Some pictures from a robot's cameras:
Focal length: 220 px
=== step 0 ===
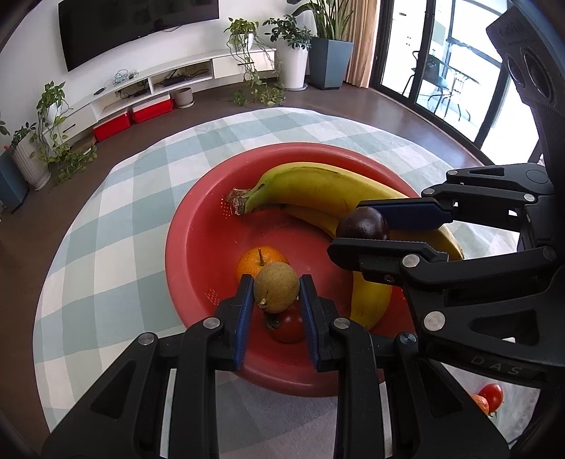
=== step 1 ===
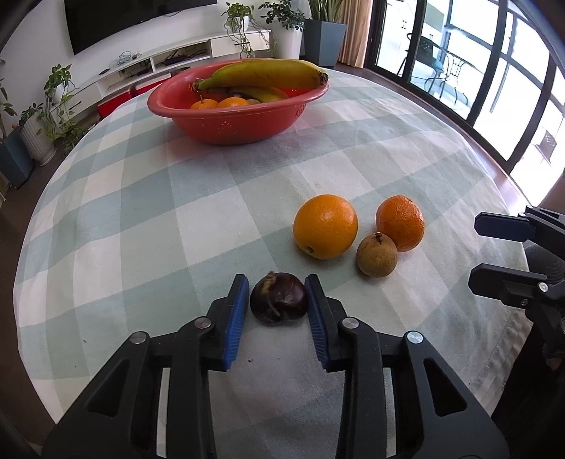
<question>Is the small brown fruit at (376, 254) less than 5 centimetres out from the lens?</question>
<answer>no</answer>
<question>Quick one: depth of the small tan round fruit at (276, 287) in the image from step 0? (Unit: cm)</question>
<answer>The camera is 10.7 centimetres from the small tan round fruit at (276, 287) in the image from step 0.</answer>
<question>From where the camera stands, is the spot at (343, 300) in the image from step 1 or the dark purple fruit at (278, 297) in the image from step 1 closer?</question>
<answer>It's the dark purple fruit at (278, 297) in the image from step 1.</answer>
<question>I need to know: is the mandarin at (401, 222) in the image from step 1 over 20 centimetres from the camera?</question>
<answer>no</answer>
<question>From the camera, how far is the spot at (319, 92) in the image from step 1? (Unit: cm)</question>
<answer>Its depth is about 16.2 centimetres.</answer>
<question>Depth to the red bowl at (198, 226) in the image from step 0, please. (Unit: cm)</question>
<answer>I'd estimate 14.3 centimetres.</answer>
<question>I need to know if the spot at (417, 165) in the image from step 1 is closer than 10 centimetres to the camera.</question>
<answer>no</answer>
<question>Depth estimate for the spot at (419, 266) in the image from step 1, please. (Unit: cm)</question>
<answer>That's 13.3 centimetres.</answer>
